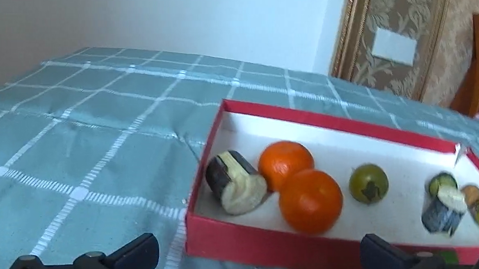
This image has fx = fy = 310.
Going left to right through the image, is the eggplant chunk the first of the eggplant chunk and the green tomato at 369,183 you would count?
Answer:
yes
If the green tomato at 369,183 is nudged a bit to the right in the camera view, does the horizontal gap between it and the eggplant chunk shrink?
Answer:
no
